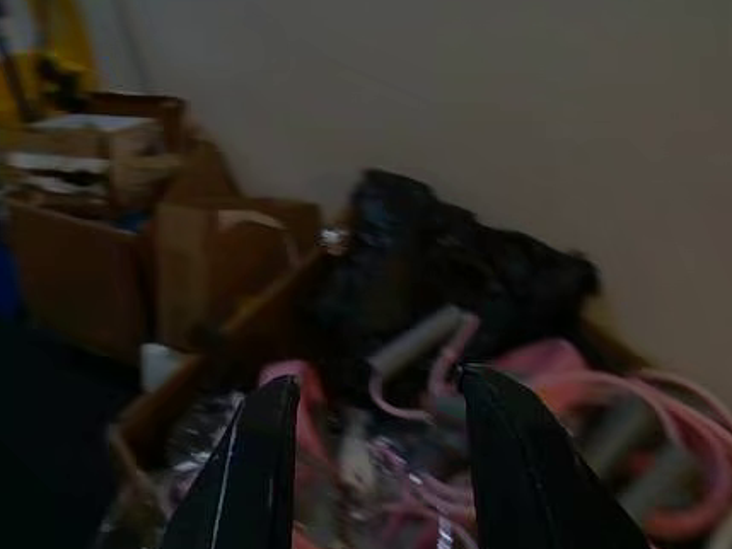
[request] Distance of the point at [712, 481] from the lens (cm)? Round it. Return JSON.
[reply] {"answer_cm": 58}
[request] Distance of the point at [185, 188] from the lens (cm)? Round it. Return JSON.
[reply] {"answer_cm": 104}
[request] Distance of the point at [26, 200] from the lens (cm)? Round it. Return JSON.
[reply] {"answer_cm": 104}
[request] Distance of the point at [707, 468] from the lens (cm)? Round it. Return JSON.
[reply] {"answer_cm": 58}
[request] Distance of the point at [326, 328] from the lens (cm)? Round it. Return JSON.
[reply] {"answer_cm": 76}
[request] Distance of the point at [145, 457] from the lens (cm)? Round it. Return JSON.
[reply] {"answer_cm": 65}
